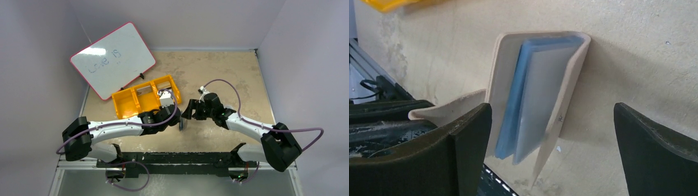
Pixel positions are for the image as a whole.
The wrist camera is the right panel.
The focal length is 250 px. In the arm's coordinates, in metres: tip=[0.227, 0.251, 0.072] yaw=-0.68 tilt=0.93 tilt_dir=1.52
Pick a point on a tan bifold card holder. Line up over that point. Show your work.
Tan bifold card holder: pixel (537, 84)
Where the gripper would land: (601, 89)
Gap right in the image ≈ -0.020 m
Gap up in the image ≈ 0.011 m
Image right, in the arm's axes = (cos(yaw), sin(yaw)) = (cos(-0.68), sin(-0.68)) = (0.778, -0.629)
Image up, in the arm's axes = (-sin(yaw), cos(yaw)) = (0.629, 0.778)
Move = gap right × image right + gap up × image up = -0.020 × (0.778, -0.629) + 0.011 × (0.629, 0.778) = (-0.009, 0.021) m
Target = tip + move = (0.227, 0.251) + (-0.009, 0.021) = (0.218, 0.272) m
Length of the move = √((-0.009)² + 0.021²) = 0.023 m
Lined up before the move (within 0.02 m)? 0.023 ≥ 0.02, so no
